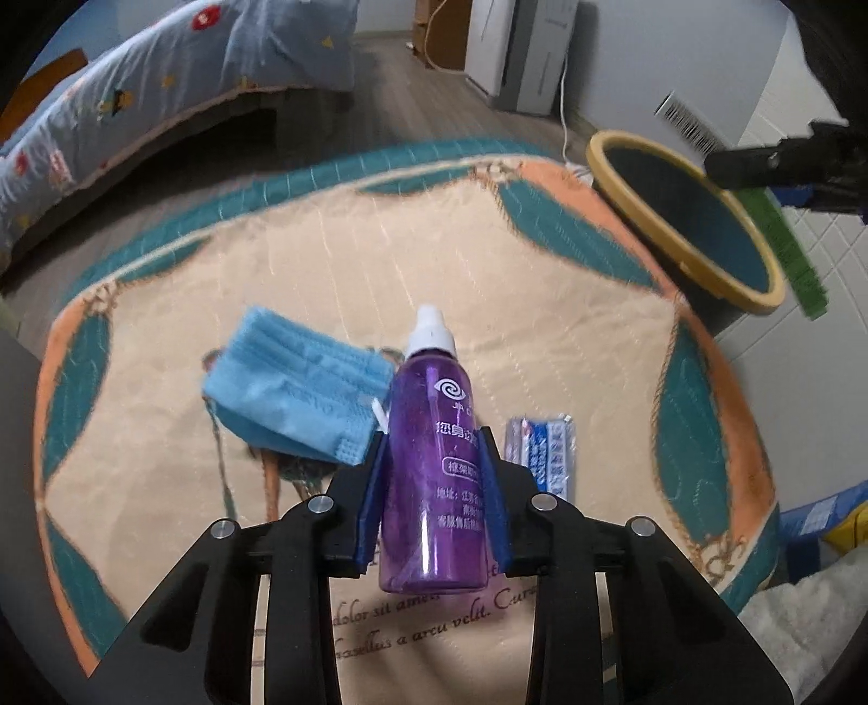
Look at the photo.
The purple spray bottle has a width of 1.1 inches.
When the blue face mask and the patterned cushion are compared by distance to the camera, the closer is the blue face mask.
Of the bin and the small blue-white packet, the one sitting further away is the bin.
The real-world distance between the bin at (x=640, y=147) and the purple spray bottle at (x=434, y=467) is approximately 16.6 inches.
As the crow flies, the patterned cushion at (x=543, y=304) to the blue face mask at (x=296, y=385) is 5.3 inches.
